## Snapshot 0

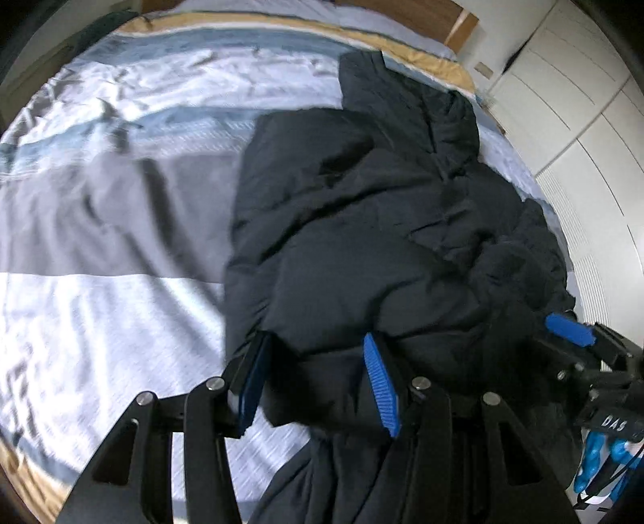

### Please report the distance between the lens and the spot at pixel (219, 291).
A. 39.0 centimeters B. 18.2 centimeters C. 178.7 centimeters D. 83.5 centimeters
B

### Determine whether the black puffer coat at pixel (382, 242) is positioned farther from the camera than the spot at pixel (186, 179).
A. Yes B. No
B

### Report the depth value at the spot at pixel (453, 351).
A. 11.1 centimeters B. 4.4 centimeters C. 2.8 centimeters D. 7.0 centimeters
A

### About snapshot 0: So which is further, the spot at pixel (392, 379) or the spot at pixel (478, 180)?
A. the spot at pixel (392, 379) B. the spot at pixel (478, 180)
B

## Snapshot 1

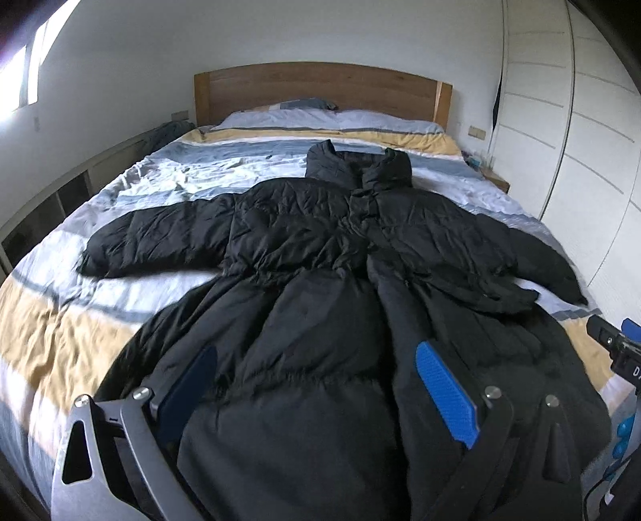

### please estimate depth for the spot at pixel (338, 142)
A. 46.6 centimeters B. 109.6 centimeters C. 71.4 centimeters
B

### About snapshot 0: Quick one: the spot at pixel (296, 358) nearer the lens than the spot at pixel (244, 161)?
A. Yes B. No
A

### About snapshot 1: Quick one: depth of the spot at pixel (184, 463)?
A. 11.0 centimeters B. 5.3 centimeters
A

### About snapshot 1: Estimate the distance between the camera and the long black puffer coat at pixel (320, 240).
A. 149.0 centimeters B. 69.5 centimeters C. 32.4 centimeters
C

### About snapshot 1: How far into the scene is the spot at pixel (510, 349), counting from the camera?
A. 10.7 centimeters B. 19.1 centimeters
B

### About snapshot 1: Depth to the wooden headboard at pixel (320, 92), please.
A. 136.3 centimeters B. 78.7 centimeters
A

